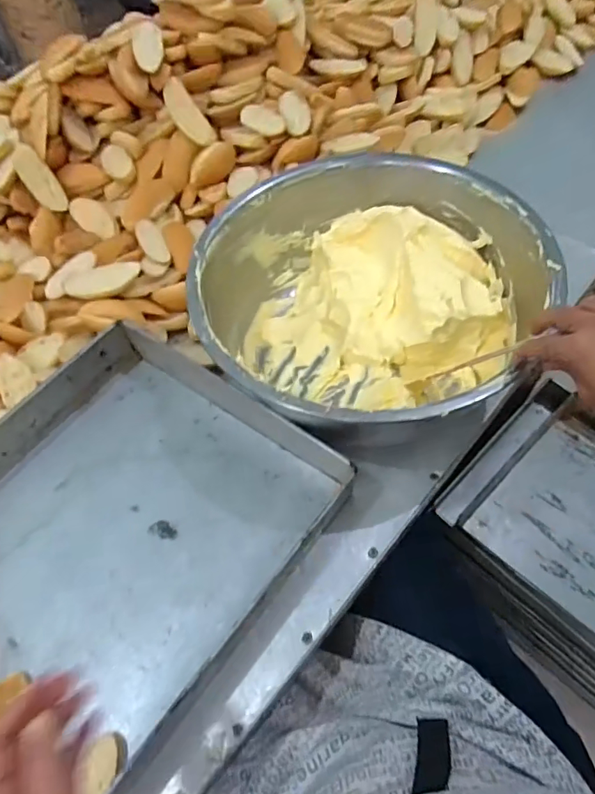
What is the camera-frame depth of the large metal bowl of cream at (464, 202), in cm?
57.9
